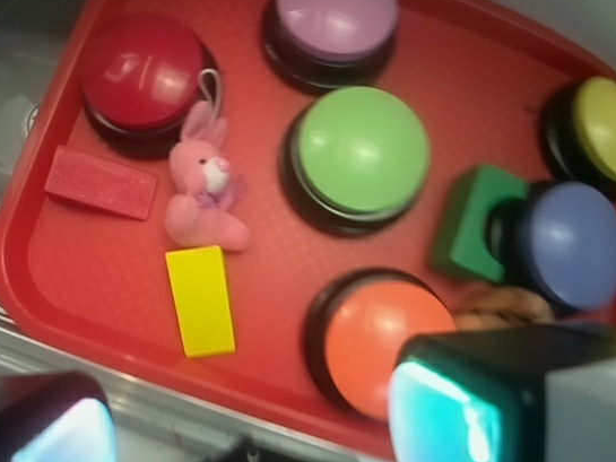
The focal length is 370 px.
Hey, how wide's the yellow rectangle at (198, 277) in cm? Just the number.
2.9
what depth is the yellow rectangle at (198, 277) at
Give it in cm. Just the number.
20.3
